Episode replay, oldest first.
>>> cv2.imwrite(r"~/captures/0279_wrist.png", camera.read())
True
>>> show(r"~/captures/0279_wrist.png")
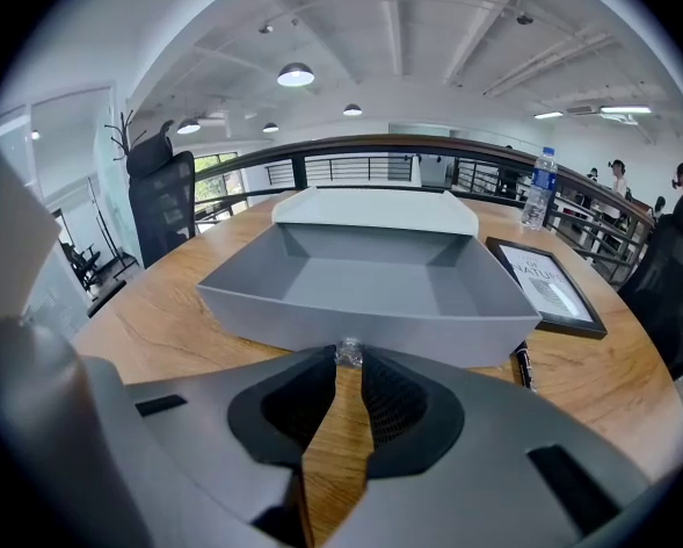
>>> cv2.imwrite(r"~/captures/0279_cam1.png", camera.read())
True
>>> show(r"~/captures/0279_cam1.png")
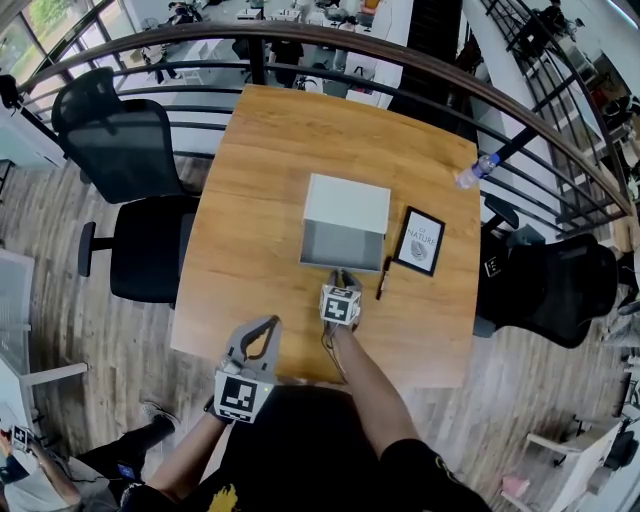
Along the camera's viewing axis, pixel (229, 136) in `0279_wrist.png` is 356 centimetres out.
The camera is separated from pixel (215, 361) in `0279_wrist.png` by 13 centimetres.
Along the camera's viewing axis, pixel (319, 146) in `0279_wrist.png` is 68 centimetres out.
